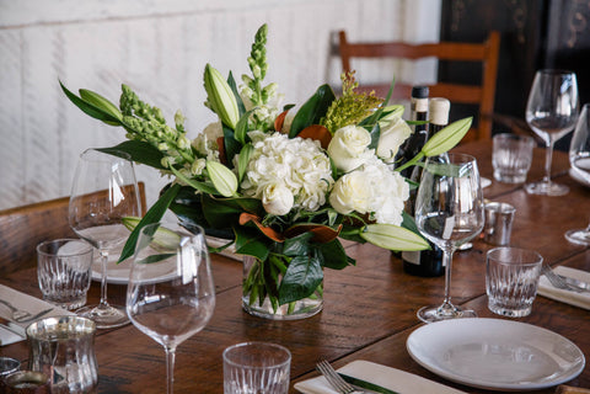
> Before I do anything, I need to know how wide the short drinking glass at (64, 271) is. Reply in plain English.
The short drinking glass at (64, 271) measures 0.07 m across.
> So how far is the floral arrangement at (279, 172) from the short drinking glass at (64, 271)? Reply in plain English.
The actual distance between the floral arrangement at (279, 172) and the short drinking glass at (64, 271) is close to 0.35 m.
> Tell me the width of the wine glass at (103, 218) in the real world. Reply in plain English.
The real-world width of the wine glass at (103, 218) is close to 0.10 m.
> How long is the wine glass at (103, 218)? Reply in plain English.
The true length of the wine glass at (103, 218), not its pixel size, is 0.23 m.
